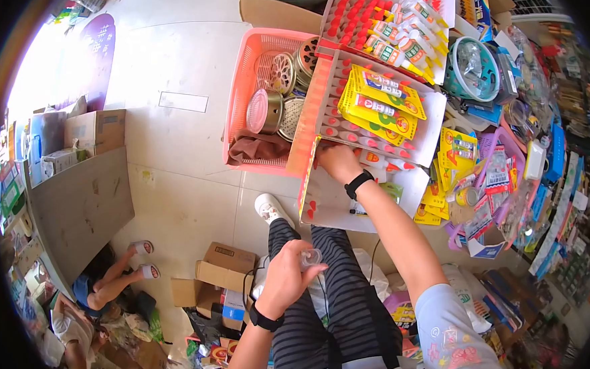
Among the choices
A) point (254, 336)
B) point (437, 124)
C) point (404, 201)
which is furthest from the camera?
point (404, 201)

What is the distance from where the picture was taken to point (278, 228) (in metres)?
0.94

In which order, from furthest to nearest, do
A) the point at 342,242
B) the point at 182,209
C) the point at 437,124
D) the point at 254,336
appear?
the point at 182,209 → the point at 342,242 → the point at 437,124 → the point at 254,336

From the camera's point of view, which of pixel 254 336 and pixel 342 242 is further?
pixel 342 242

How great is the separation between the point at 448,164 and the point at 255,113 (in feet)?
1.94

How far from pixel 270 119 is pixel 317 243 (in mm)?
504

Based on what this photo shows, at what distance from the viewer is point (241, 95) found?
581 mm

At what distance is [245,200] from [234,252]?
0.31 meters

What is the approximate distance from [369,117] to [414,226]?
0.21 meters

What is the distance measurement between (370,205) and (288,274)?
0.19 metres

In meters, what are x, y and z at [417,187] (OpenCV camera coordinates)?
(0.285, 0.004, 0.422)

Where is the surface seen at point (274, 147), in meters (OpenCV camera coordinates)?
(-0.062, -0.113, 0.622)

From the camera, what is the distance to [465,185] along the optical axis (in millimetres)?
403

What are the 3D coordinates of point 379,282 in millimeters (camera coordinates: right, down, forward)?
(409, 479, 865)

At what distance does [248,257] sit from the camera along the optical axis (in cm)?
103.3

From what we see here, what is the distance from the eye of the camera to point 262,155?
60.5 cm

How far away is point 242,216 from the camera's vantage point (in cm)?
104.5

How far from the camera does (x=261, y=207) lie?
97.0cm

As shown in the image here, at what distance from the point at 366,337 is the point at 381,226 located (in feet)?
0.98

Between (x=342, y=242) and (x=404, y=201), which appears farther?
(x=342, y=242)

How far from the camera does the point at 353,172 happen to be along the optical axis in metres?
0.40

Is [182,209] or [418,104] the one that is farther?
[182,209]

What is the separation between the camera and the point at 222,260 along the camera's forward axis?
973mm
